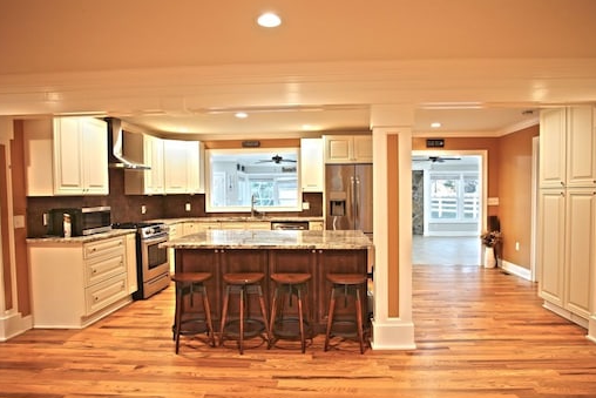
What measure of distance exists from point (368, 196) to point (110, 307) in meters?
3.82

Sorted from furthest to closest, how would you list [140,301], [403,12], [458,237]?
[458,237], [140,301], [403,12]

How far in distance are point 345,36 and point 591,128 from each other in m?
2.57

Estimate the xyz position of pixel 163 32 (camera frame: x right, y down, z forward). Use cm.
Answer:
(-91, -113, 254)

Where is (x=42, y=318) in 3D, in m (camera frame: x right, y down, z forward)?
(-2.57, 1.21, 3.78)

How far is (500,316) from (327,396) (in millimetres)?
2439

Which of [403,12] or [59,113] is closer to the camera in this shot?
[403,12]

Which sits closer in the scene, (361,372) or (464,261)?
(361,372)

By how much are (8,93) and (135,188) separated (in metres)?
2.14

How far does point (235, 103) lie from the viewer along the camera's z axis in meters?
3.22

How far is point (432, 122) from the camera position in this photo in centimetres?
550

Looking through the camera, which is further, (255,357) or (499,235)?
(499,235)

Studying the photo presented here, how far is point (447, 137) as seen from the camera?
646 centimetres

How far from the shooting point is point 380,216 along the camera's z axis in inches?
123

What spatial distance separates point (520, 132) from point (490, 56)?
3.37 metres

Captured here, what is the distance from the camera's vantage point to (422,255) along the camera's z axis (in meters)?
7.78

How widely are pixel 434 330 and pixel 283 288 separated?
5.01 feet

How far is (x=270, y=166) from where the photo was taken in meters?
7.89

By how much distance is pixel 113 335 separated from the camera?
3.55m

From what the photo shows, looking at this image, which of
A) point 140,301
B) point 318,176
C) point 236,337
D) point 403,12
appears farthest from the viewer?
point 318,176

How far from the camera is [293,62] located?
10.1ft

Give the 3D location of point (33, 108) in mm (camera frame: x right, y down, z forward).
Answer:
(-2372, -810, 3394)

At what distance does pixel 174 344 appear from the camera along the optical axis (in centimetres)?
332
